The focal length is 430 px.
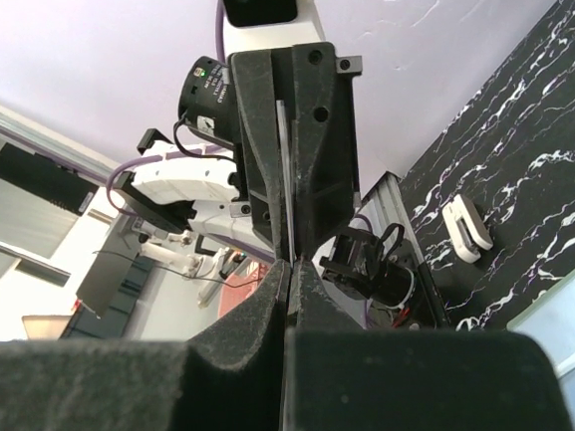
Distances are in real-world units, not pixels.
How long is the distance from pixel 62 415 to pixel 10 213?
11.657 ft

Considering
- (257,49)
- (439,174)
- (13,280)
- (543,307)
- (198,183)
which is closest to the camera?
(257,49)

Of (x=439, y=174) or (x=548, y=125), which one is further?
(x=439, y=174)

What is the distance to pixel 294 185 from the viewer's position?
199 mm

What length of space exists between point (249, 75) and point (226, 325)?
0.556 feet

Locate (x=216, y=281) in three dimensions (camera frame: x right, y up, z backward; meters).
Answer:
(-0.242, -0.228, -1.517)

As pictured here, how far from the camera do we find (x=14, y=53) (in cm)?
75.9

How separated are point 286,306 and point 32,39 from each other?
0.834m

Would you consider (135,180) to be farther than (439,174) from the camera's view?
No

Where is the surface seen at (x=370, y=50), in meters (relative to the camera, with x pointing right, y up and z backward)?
(0.143, 0.285, -0.735)

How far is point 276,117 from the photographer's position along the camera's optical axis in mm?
219

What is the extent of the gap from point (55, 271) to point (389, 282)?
289.2cm

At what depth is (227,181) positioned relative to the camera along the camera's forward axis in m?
0.429

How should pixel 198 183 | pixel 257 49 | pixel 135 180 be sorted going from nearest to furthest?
pixel 257 49 < pixel 198 183 < pixel 135 180

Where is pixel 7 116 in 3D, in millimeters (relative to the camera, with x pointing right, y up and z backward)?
(-505, 179, -809)

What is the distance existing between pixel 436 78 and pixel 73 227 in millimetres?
3092

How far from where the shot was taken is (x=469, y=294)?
1.701 ft

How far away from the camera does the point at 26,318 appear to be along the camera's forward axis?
233.7cm

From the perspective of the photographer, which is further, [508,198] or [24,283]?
[24,283]

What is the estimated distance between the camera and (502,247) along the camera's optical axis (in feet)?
1.657

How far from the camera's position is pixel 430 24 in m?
0.707

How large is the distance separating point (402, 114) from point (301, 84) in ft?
2.053

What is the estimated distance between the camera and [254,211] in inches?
10.23
